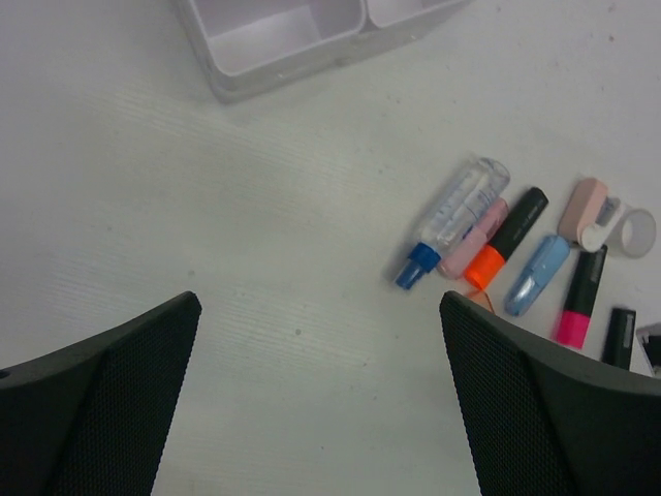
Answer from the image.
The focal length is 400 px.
Under 0.6m from the camera, the spot at 562,237? Answer yes or no.

yes

What's the depth to the spot at 24,152? Answer in meters.

approximately 0.256m

How far are the spot at 287,109 and the spot at 562,237 from each other? Answer in meters.

approximately 0.278m

Does the camera see the spot at 124,405 from a shorter distance than the spot at 287,109? Answer yes or no.

yes

Which has the lower depth value, the spot at 329,337 or the spot at 591,146?

the spot at 329,337

Looking at this photo, what's the depth of the spot at 271,455? Answer in meters.

approximately 0.323m

